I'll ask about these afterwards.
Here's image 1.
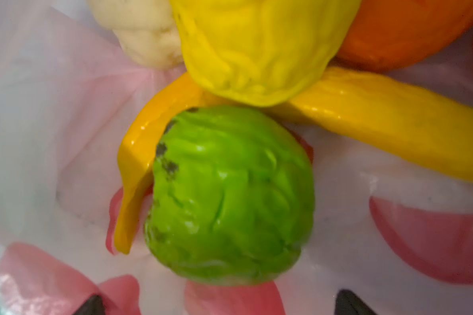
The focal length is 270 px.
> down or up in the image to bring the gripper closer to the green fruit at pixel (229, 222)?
up
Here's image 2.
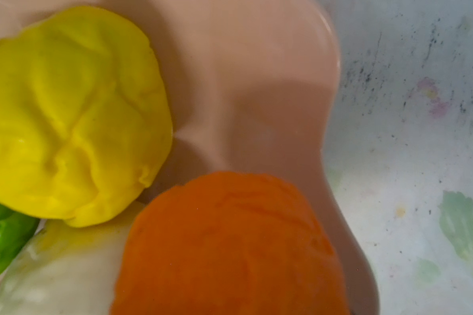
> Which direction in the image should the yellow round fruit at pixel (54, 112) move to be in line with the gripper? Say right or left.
right
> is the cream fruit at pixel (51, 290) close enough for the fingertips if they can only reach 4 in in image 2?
Yes.
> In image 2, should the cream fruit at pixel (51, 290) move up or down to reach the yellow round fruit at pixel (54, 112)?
up
